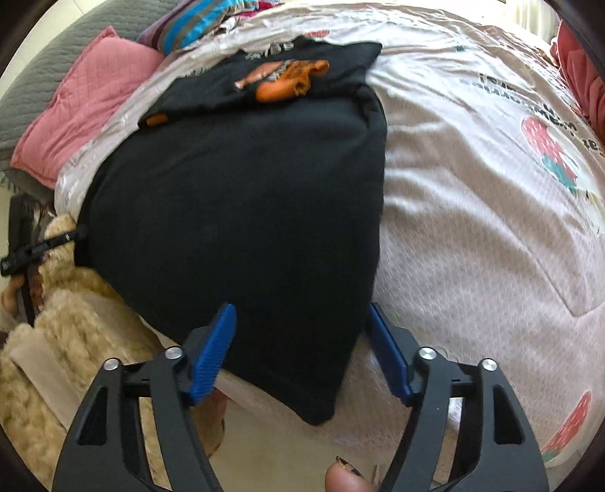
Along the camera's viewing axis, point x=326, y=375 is 104 millimetres out.
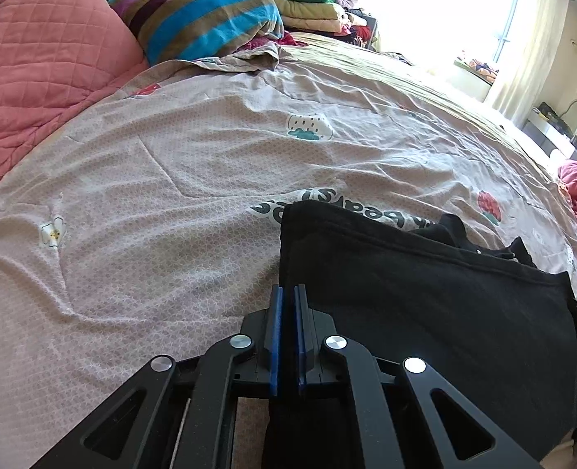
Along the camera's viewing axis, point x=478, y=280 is 173 millimetres out.
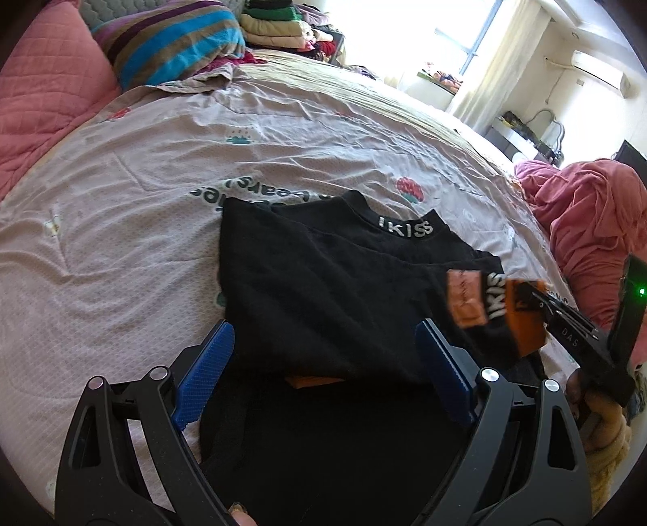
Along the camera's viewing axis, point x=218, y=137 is 318 millimetres out.
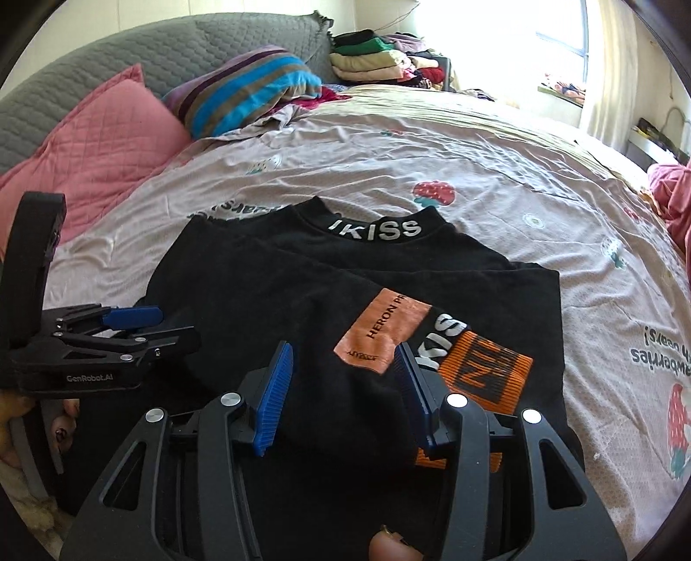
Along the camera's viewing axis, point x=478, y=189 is 333 millimetres out.
